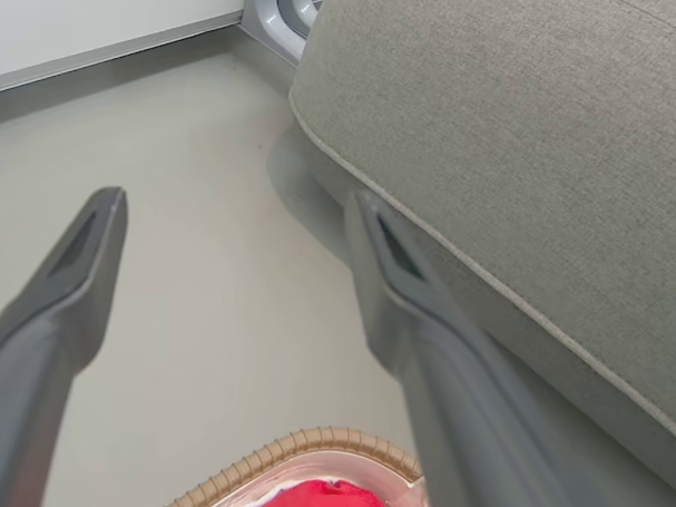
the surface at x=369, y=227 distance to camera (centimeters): 9.9
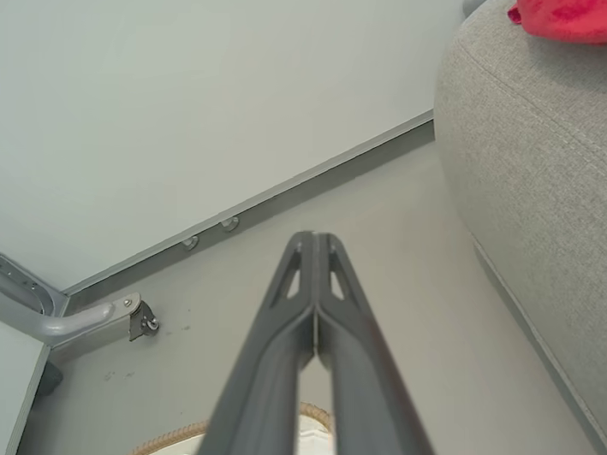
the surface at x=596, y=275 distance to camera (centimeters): 22.6
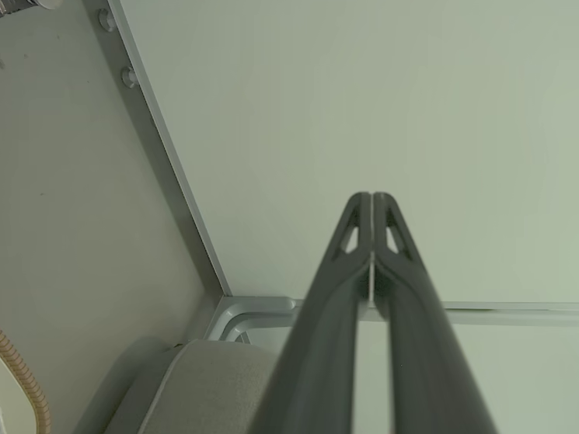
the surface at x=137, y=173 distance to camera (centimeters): 78.6
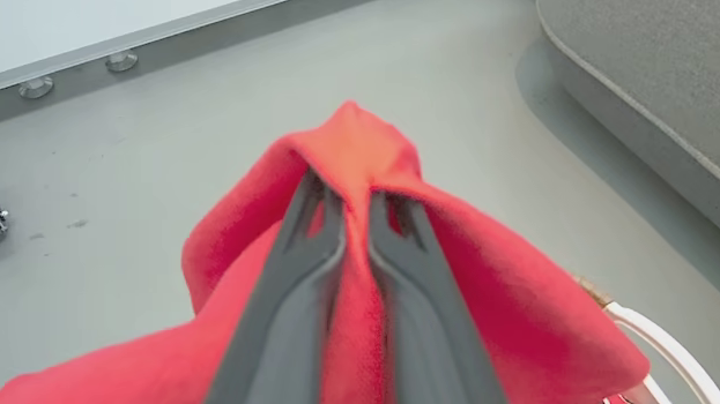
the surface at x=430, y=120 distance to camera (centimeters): 65.1
